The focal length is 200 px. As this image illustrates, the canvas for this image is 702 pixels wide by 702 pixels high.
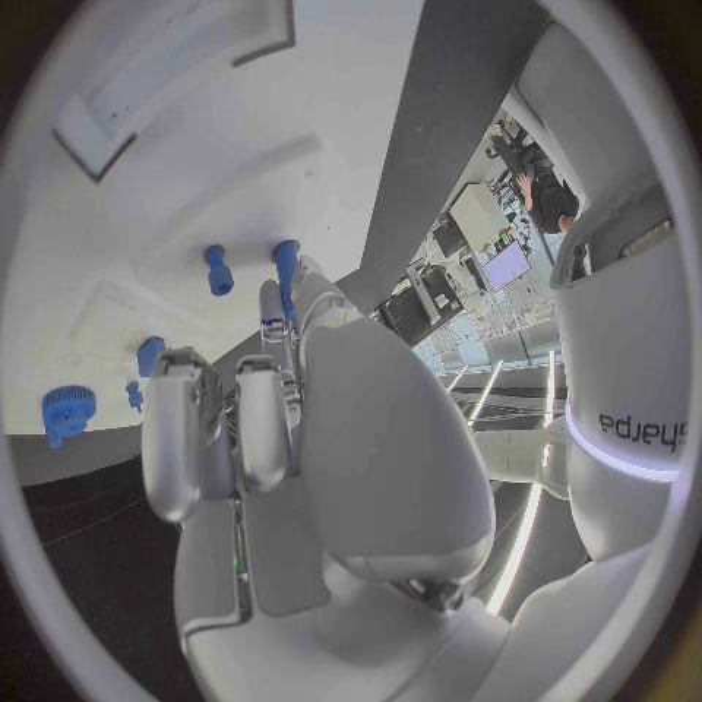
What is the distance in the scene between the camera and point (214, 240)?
3.44 inches

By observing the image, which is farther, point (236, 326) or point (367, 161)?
point (236, 326)

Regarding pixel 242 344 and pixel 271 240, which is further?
pixel 242 344

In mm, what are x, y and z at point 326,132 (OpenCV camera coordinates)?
(-9, -87, 76)

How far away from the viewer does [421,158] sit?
0.128 m

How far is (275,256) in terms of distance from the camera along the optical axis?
126 millimetres

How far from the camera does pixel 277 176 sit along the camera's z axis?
8.1cm

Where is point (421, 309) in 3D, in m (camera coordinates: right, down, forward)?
(0.509, -0.216, 1.236)

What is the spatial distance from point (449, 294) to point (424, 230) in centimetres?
117.3

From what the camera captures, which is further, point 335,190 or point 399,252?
point 399,252

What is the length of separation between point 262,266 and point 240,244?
30mm

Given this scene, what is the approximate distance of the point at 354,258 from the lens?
218 millimetres

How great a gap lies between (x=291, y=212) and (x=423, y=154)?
0.378ft

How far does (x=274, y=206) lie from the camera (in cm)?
9.6

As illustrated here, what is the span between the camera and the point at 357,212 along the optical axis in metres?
0.148

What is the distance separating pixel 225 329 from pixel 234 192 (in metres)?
0.127

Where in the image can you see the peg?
(284, 269)

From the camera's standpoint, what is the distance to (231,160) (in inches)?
2.39
